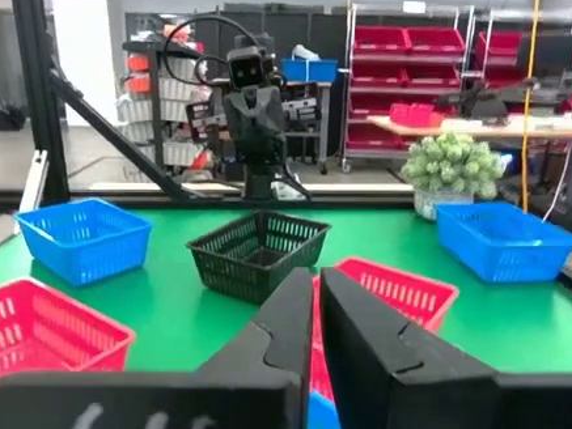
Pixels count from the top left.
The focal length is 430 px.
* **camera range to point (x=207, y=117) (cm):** 59.6
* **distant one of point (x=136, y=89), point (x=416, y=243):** point (x=136, y=89)
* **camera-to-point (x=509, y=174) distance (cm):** 400.5
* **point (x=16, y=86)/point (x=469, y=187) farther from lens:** point (x=16, y=86)
